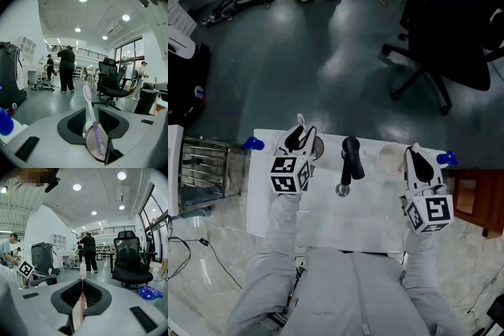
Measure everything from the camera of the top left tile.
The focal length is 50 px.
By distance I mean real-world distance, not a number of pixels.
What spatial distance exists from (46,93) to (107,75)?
1713 mm

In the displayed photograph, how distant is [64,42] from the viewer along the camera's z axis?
513.4 centimetres

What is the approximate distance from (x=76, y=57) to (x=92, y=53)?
206.3cm

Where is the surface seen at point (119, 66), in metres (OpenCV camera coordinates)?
(3.543, -1.722, 4.023)

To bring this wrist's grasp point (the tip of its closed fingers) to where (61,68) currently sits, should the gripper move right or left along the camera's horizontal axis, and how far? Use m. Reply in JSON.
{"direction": "left", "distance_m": 0.654}

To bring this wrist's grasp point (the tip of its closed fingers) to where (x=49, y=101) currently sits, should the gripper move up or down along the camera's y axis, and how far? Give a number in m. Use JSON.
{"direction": "down", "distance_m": 0.329}

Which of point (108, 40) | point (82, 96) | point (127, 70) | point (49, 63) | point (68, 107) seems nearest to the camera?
point (68, 107)

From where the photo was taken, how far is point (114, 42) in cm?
369.7

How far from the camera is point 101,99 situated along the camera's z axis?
1218mm

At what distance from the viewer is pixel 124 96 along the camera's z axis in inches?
23.94

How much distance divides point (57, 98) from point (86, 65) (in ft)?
19.738

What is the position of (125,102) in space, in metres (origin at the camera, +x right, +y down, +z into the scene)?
(1.363, 0.620, 1.240)

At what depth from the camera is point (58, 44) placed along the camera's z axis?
209.17 inches

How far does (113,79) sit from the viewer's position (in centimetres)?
103.0

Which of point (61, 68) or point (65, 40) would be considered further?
point (65, 40)

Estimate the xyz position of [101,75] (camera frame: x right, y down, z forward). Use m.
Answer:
(0.276, -0.136, 0.759)

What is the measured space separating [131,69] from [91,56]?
168.00 inches

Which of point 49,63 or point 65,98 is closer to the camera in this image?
point 65,98

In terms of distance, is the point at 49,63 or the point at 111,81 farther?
the point at 49,63

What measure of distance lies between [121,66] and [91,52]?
3.692m

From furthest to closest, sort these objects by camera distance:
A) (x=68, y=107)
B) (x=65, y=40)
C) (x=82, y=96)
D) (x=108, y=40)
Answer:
1. (x=65, y=40)
2. (x=108, y=40)
3. (x=82, y=96)
4. (x=68, y=107)

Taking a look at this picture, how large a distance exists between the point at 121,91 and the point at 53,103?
4.464ft

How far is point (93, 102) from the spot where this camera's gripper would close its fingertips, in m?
1.003

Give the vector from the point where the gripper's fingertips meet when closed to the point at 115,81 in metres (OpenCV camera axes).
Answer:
(0.712, -0.103, 0.919)

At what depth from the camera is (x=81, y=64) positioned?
6.454m

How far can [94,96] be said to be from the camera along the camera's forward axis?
4.902 ft

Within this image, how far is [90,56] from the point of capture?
5350 mm
